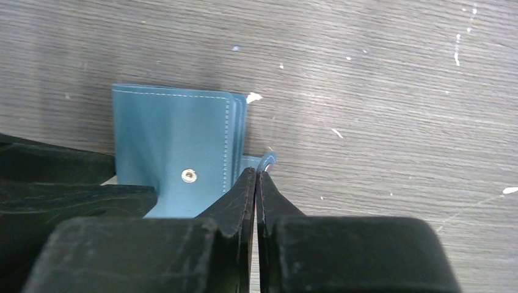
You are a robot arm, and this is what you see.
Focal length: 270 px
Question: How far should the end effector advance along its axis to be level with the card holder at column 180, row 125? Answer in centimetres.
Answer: About 2.5 centimetres.

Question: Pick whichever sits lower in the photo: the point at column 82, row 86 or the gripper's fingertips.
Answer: The gripper's fingertips.

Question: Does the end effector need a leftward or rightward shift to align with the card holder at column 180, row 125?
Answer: Left.

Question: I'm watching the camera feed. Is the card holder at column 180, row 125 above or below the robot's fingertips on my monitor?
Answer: Above.

